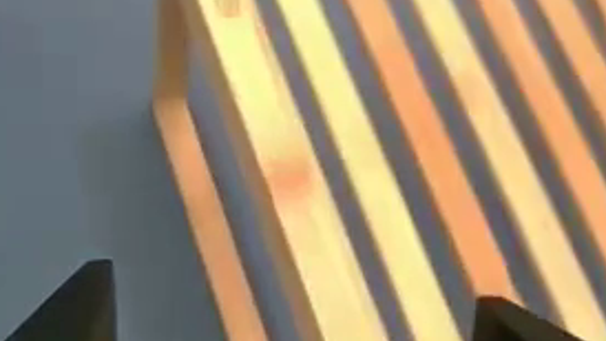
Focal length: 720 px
The camera is separated from the spot at pixel (567, 282) by 25.4 centimeters.
In this image, the depth of the spot at pixel (589, 324) is roughly 24.9 centimeters.
Comparing the spot at pixel (124, 269) and the spot at pixel (348, 275), the more distant object is the spot at pixel (124, 269).
The photo places the spot at pixel (310, 282) at a depth of 23.2 centimeters.
In camera coordinates, the spot at pixel (463, 87) has a depth of 27.6 centimeters.
The Euclidean distance from the spot at pixel (567, 282) to the spot at pixel (589, 324) measures 1.6 centimeters.
The photo places the spot at pixel (235, 47) at a depth of 26.1 centimeters.
